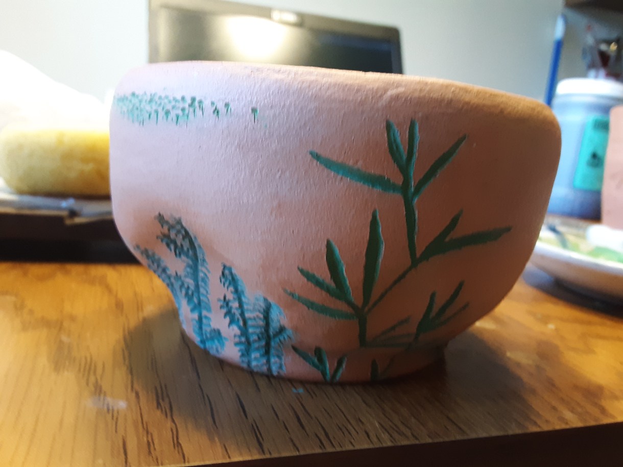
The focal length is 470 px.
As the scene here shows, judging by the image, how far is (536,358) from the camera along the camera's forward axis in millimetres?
207

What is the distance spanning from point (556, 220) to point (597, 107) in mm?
206

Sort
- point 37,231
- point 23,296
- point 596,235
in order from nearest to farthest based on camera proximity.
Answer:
point 23,296 < point 37,231 < point 596,235

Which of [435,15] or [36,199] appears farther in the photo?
[435,15]

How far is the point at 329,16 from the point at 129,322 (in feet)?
1.76

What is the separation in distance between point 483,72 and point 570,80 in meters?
0.16

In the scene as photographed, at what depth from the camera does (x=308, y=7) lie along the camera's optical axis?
0.62 metres

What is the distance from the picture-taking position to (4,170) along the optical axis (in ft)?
0.99

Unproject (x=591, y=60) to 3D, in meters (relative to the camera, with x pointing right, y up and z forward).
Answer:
(0.43, 0.27, 0.72)

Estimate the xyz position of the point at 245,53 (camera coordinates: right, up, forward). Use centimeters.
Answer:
(-7, 18, 48)

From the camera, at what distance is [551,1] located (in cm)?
74

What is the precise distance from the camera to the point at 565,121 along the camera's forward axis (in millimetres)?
606

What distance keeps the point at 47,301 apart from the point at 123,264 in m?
0.08

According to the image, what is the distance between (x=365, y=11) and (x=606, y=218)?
0.42 m

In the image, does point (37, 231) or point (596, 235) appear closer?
point (37, 231)

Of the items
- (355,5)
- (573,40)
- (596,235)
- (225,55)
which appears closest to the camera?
(596,235)

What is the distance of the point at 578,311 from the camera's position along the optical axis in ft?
0.94

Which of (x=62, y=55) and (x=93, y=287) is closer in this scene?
(x=93, y=287)

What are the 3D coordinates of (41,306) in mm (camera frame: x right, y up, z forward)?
(-125, -34, 219)

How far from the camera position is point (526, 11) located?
729mm

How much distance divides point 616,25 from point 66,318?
943 mm

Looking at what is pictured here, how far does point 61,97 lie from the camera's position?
39 cm

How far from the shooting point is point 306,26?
0.51 metres
